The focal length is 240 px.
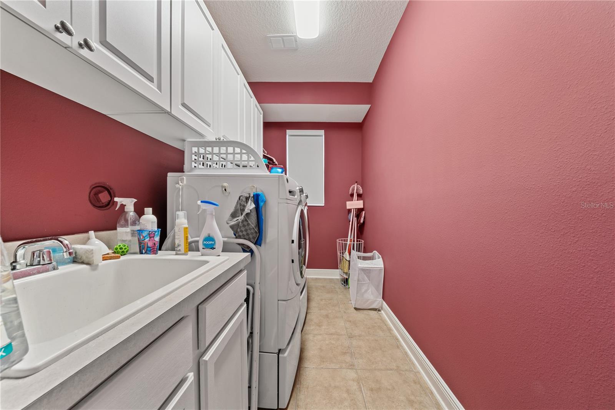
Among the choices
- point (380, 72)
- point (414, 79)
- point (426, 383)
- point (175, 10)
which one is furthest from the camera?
point (380, 72)

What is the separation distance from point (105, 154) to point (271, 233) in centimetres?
88

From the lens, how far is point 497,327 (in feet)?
3.06

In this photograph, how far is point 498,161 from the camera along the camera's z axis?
0.94 meters

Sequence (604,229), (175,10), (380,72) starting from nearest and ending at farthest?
(604,229), (175,10), (380,72)

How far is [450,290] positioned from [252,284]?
106 cm

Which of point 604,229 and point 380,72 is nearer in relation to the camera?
point 604,229

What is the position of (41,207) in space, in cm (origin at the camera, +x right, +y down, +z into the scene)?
(-96, 1, 85)

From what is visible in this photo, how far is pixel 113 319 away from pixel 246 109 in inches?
91.8

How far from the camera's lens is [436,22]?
4.70 feet

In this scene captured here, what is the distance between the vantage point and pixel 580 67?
2.17ft

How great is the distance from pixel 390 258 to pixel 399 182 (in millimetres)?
742

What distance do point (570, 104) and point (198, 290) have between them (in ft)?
3.89

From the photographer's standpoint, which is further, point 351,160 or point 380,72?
point 351,160

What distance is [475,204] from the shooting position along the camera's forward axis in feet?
3.53

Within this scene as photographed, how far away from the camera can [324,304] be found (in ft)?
8.55

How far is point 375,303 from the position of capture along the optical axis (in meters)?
2.46

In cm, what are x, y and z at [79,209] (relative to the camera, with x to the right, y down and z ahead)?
(-96, 2, 99)

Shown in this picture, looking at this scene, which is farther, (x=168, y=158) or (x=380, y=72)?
(x=380, y=72)

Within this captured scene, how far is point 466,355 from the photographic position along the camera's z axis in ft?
3.66

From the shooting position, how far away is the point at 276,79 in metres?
2.99

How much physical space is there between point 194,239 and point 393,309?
1.84 meters

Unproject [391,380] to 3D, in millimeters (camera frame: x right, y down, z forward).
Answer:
(534, 1119, 1502)
